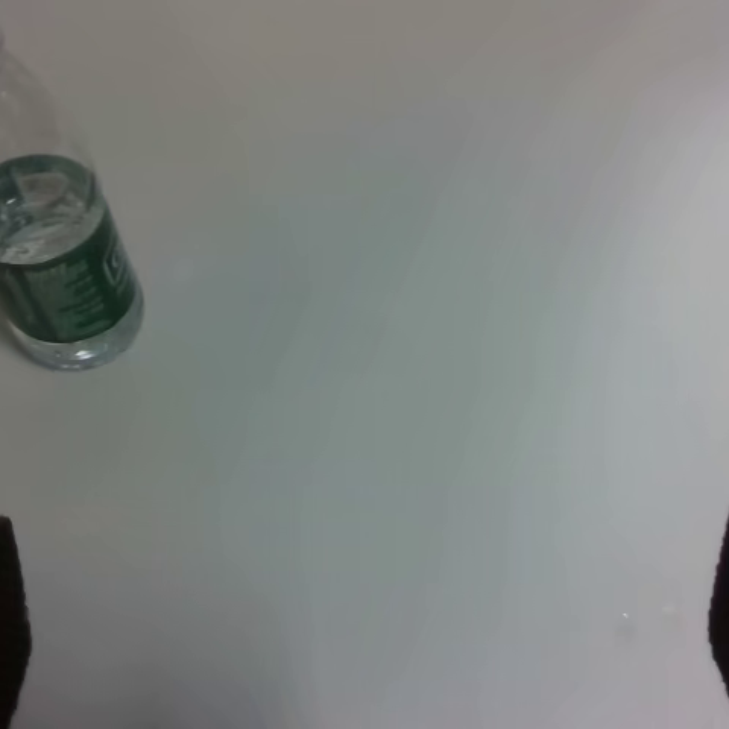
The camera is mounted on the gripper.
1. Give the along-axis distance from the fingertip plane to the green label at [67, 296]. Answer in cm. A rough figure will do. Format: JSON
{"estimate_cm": 25}
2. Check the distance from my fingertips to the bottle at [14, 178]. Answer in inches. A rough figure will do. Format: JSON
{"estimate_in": 10}
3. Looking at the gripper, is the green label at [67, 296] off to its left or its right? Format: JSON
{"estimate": "left"}
